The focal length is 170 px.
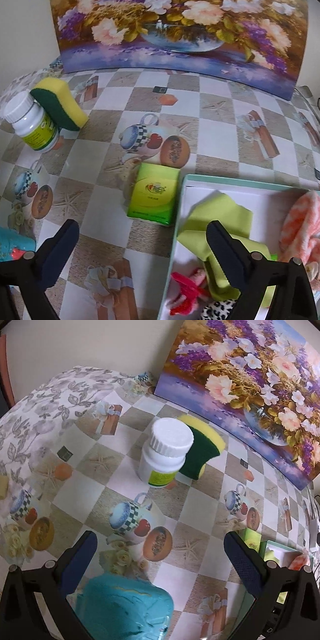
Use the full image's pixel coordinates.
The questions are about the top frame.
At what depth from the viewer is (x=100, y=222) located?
0.18 meters

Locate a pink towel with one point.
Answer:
[307, 226]

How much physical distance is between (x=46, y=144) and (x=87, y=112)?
0.09m

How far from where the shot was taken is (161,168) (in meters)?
0.18

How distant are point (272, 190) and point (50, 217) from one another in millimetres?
295

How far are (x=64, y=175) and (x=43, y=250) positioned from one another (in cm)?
17.1

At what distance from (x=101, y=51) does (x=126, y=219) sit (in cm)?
36.8

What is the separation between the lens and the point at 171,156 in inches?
8.58

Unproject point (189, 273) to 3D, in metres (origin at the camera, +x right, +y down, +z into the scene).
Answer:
(0.035, 0.119, 0.143)

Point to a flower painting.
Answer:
(178, 25)

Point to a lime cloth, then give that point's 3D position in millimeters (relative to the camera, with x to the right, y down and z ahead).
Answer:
(221, 215), at (71, 61, 169)

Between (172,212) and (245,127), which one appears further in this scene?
(245,127)

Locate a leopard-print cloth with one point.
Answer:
(214, 313)

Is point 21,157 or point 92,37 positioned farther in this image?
point 92,37

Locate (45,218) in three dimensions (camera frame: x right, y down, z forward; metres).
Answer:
(-0.155, 0.078, 0.174)

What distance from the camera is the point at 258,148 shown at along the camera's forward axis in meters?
0.22

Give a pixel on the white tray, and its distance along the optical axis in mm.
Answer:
(259, 184), 169 mm

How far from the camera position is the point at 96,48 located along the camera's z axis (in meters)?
0.30

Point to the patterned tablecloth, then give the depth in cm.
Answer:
(218, 135), 23.2 cm

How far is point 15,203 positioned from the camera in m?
0.18

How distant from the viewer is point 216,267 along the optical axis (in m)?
0.12

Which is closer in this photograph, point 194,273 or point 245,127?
point 194,273

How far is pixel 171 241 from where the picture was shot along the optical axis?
0.17 m
